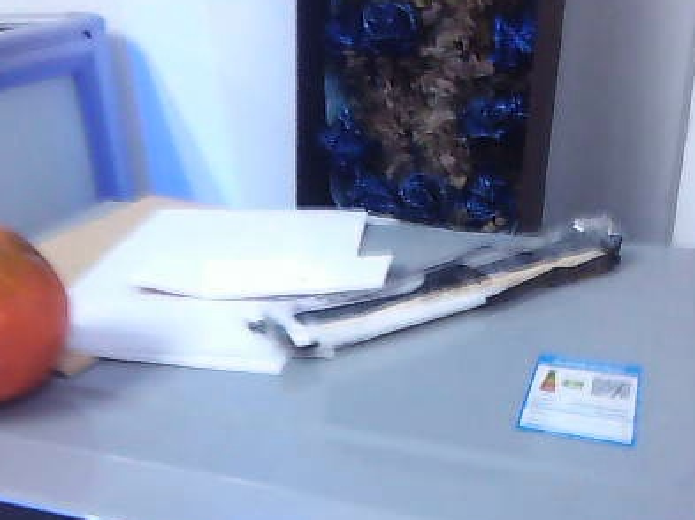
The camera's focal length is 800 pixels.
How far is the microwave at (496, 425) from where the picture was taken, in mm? Approx. 314 mm.
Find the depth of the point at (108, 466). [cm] Approx. 29.9 cm.
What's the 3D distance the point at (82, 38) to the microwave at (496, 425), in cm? Approx. 69.4 cm.
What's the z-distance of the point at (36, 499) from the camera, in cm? Approx. 28.4 cm.
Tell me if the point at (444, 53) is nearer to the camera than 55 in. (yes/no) Yes.
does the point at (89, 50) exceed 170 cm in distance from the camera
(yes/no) No.
